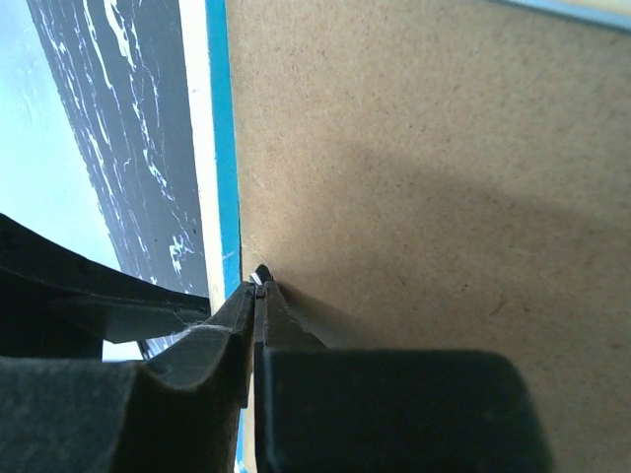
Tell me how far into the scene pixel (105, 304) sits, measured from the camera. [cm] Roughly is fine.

About 17 cm from the camera.

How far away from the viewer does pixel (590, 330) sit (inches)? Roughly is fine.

The depth is 3 in.

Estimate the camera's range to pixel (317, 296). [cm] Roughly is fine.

It's 13 cm away.

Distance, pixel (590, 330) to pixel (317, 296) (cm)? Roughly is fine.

I get 7 cm.

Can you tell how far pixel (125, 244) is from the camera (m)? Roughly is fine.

Close to 0.43 m.

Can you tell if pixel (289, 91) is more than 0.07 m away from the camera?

yep

